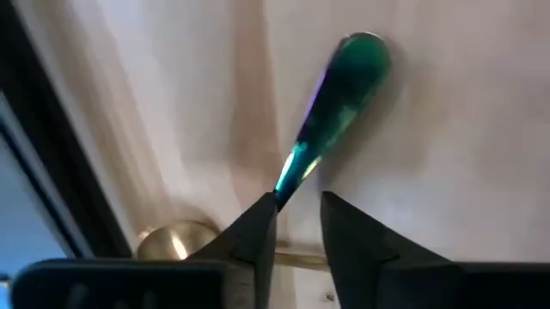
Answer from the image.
### Can you tell how far the surface at (233, 49) is from the camera? Answer in mm.
Approx. 84 mm

### Give me the range from the camera to the surface at (47, 171). Answer in mm.
Approx. 124 mm

### Roughly how far is the iridescent spoon seen at (344, 86) from the surface at (233, 49) in the actual scene? Answer in mm.
Approx. 35 mm

### From the viewpoint of this shot, is the iridescent spoon seen at (344, 86) under 200 mm away? Return a boolean.
True

### Which is the far one, the surface at (338, 16) or the surface at (174, 250)?
The surface at (174, 250)

### If you measured from the camera, would the surface at (275, 167) or the gold bowl seen at (176, 240) be closer?
The surface at (275, 167)

### i need the depth for the surface at (462, 47)
Answer in mm.
Approx. 71 mm

